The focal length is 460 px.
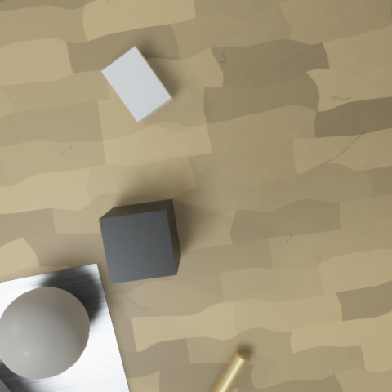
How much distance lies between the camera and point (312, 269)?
0.241 m

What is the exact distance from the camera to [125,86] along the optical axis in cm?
21.9

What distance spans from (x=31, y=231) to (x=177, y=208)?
0.077 metres

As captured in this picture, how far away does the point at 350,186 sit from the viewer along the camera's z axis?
234 millimetres

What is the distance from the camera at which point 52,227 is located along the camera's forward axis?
9.58 inches

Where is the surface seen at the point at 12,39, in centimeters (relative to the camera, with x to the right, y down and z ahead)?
(-8.9, -7.6, 23.0)

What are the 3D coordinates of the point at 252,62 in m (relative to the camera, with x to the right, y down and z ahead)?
(0.027, -0.065, 0.226)

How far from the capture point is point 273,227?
0.238 meters

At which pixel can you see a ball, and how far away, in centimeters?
(42, 333), 20.8 centimeters

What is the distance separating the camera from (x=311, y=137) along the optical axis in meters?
0.231

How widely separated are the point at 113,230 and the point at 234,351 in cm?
9.8

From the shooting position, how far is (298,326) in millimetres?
246

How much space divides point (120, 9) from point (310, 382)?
21.7 cm

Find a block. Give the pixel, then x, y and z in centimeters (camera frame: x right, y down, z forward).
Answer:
(140,241), at (-2.5, 2.1, 21.1)

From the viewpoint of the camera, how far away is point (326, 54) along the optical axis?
22.4 centimetres
